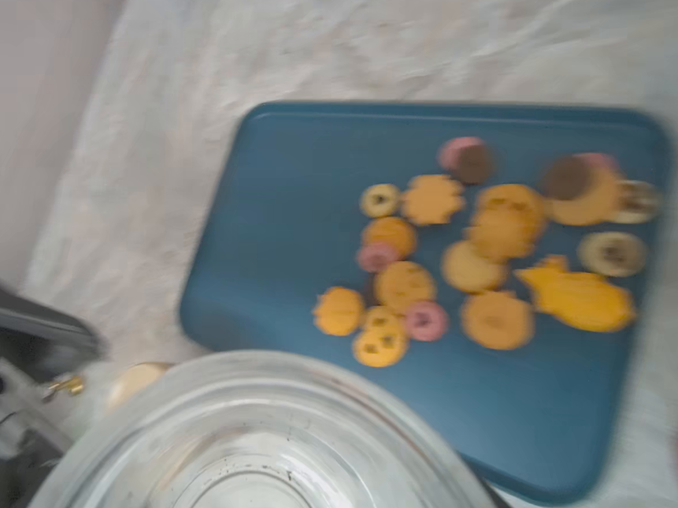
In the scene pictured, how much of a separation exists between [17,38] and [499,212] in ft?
2.334

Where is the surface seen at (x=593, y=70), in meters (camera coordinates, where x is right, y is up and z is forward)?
(0.196, 0.137, 0.362)

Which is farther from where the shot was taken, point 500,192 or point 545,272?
point 500,192

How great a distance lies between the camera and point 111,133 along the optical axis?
1.865 ft

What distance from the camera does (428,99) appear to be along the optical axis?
40.2cm

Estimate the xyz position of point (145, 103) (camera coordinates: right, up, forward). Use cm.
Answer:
(-30.1, 21.8, 55.6)

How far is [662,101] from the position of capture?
342mm

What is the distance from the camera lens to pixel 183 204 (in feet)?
1.561

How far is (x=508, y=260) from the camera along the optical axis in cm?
33.8

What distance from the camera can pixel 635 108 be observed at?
34.6cm

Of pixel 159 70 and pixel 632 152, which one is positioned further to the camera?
pixel 159 70

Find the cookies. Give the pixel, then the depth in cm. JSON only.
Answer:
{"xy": [495, 255], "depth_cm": 33.2}

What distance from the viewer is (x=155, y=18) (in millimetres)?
599

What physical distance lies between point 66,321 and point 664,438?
0.357 m

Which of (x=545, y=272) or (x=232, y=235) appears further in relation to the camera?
(x=232, y=235)

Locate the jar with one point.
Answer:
(261, 459)

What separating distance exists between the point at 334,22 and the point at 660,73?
0.295 m

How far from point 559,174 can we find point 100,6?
750 millimetres

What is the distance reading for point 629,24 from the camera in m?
0.362
